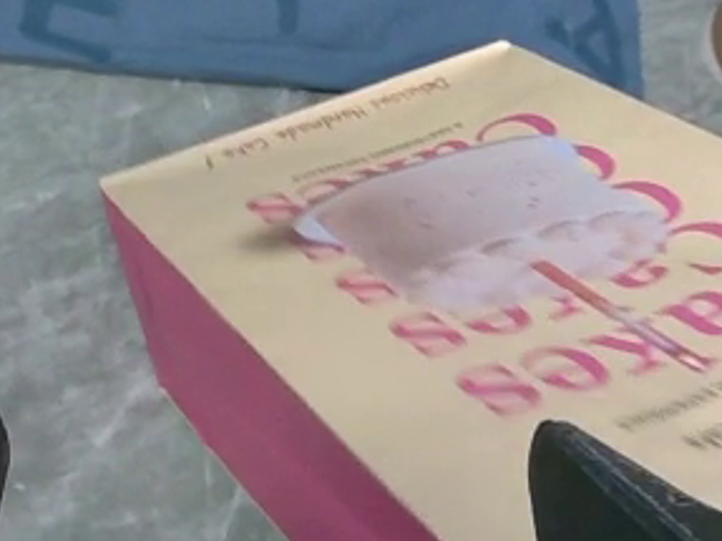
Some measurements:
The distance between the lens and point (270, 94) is 50 centimetres.
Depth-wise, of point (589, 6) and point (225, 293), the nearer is point (225, 293).
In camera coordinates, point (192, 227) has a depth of 36 centimetres.
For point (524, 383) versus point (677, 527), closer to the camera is point (677, 527).
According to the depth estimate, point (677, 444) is 25 centimetres from the camera.
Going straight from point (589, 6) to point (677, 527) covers 52 centimetres.
